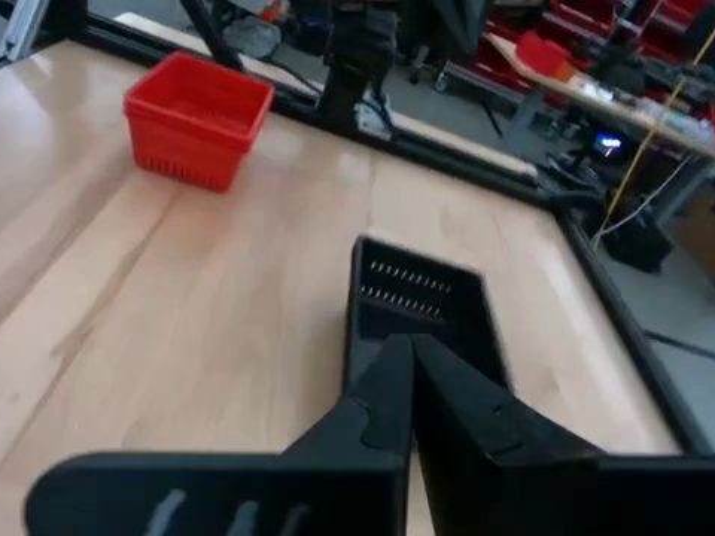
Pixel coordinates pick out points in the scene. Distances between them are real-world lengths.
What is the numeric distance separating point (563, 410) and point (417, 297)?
0.159 meters

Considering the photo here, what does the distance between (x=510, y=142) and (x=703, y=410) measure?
1.624m

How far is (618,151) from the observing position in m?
3.288

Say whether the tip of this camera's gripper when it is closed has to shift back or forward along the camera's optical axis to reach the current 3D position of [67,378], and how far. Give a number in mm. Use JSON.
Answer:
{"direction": "forward", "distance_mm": 168}

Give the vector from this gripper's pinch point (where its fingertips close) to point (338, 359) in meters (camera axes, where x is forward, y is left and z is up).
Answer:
(0.253, 0.025, -0.049)

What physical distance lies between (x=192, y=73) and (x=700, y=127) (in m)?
2.826

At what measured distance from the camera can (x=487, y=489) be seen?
5.8cm

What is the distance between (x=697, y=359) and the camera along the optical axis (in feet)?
7.399

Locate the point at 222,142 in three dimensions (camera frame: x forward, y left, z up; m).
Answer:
(0.424, 0.118, 0.110)

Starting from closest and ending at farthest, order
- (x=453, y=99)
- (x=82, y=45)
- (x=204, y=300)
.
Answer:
(x=204, y=300), (x=82, y=45), (x=453, y=99)

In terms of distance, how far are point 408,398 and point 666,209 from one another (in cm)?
350.4

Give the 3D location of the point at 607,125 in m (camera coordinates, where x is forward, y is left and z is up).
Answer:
(3.312, -1.723, 0.983)

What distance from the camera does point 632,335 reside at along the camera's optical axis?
517mm

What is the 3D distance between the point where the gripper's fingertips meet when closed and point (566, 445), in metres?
0.052

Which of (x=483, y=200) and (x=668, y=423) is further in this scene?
(x=483, y=200)

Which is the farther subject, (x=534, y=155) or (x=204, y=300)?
(x=534, y=155)

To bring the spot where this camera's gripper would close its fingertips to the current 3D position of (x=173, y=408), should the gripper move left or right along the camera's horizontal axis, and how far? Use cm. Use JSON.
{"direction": "left", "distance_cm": 12.1}

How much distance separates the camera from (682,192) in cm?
290.6

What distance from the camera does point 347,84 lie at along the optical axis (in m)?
0.643

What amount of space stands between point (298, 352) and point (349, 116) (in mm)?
408

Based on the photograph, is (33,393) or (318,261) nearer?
(33,393)

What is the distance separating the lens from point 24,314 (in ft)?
0.976

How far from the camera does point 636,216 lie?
9.515ft

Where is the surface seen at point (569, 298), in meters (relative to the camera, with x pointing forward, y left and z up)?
(0.559, -0.247, -0.036)

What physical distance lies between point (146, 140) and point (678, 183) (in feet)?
10.922

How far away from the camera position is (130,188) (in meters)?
0.426

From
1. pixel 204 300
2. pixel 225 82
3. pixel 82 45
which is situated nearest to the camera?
pixel 204 300
